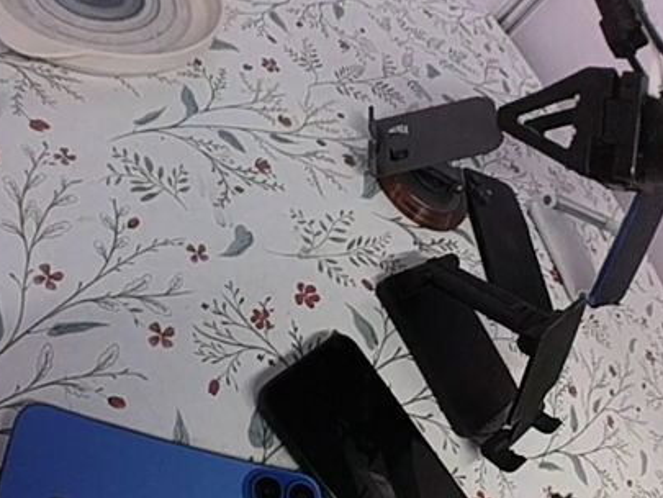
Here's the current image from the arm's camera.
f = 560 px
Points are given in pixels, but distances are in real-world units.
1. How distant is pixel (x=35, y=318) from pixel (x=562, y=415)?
Around 36.8 centimeters.
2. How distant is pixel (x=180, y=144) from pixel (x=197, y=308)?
Around 11.0 centimeters.
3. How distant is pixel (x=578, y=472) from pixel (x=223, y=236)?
Around 30.9 centimeters.
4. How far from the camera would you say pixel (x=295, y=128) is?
Around 39.6 centimeters.
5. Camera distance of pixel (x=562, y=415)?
Around 39.4 centimeters.
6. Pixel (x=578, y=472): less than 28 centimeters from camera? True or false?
False.
